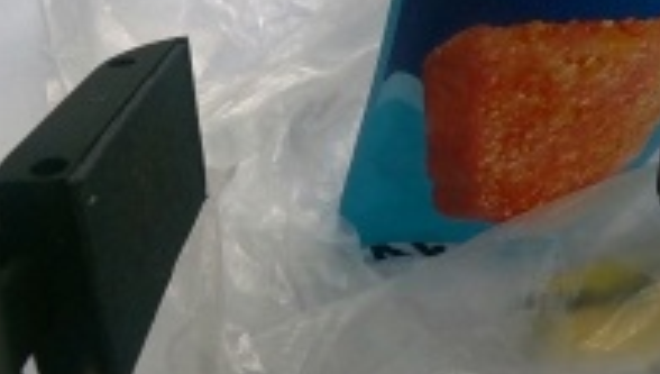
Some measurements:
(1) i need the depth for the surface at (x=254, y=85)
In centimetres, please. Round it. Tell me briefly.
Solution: I'd say 25 centimeters.
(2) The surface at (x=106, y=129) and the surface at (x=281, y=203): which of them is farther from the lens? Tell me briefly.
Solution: I think the surface at (x=281, y=203).
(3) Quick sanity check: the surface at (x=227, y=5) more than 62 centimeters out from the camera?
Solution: Nope
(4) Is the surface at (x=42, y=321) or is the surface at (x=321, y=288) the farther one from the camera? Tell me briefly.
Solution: The surface at (x=321, y=288) is farther.
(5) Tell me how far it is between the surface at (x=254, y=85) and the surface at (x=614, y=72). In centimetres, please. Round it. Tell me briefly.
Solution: Estimated: 12 centimeters.
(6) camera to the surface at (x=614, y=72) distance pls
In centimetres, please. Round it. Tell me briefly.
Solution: Close to 17 centimeters.
